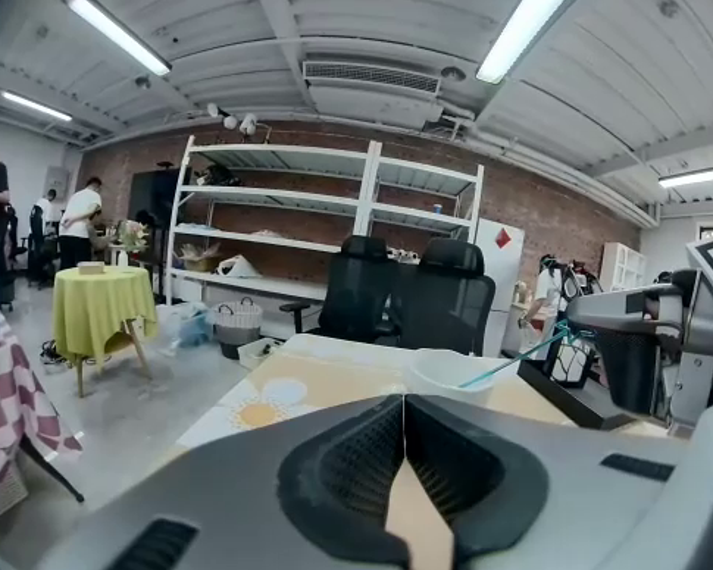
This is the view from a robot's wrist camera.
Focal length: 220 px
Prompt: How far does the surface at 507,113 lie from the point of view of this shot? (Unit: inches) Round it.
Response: 67 in

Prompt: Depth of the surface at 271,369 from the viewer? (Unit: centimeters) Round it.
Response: 33 cm

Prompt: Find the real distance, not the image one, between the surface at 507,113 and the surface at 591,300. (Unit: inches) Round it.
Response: 112 in

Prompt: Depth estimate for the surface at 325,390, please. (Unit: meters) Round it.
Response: 0.30 m

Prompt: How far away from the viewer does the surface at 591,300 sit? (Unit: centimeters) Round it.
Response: 13 cm

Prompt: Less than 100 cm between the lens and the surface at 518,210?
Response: No

